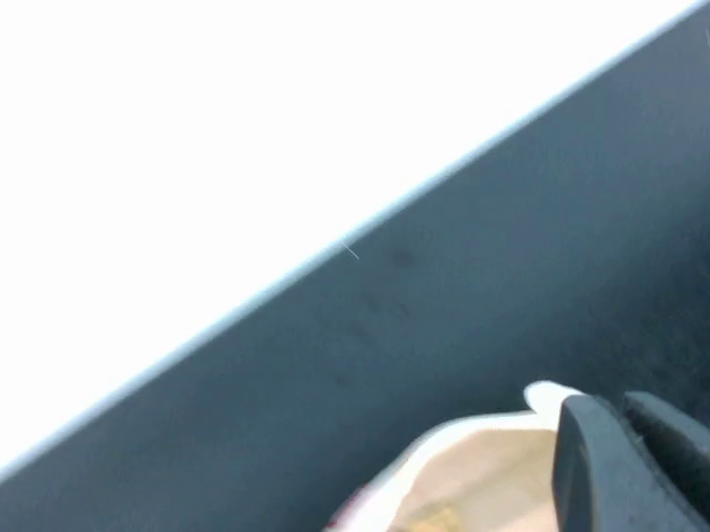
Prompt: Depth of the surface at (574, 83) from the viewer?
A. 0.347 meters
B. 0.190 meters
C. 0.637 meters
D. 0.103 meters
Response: C

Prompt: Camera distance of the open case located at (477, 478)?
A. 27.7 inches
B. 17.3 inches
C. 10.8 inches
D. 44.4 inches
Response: B

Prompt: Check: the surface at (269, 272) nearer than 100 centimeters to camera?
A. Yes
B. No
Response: A

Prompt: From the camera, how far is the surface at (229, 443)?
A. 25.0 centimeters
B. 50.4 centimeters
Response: B

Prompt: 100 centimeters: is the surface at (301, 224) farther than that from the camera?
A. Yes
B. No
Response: B

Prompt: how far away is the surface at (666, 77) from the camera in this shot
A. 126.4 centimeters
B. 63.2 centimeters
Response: B

